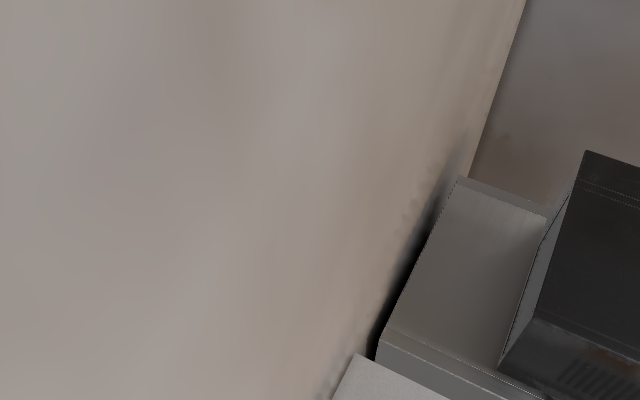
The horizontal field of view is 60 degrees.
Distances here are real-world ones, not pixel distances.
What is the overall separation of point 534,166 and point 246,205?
6.710 feet

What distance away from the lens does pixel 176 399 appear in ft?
1.270

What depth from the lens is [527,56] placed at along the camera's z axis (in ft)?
6.152

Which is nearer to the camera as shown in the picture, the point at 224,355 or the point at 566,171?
the point at 224,355

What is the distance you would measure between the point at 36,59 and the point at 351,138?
381 millimetres

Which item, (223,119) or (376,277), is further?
(376,277)

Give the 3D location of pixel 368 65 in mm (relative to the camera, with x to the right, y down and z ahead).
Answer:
(43, -120, 498)

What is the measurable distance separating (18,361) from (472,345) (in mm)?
1140

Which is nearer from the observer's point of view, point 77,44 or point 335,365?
point 77,44

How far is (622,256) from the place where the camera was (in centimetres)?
105.9

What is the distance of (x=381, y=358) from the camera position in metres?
1.309

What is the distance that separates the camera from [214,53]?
266 mm

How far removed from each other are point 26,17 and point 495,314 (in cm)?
125.8

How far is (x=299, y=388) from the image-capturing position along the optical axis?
0.779m

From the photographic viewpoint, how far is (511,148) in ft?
7.191

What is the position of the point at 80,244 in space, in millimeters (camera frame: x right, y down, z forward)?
(-99, 18, 230)

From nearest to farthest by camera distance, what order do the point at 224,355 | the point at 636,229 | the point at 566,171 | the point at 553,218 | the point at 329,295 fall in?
the point at 224,355 → the point at 329,295 → the point at 636,229 → the point at 553,218 → the point at 566,171

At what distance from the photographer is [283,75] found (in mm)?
345

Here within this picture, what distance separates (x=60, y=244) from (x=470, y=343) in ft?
3.766

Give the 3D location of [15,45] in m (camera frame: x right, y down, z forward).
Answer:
(-0.092, -0.046, 0.167)

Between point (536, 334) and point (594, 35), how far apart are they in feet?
3.697

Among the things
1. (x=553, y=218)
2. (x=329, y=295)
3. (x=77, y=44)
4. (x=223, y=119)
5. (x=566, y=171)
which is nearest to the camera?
(x=77, y=44)

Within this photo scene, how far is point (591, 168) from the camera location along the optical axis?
1193mm
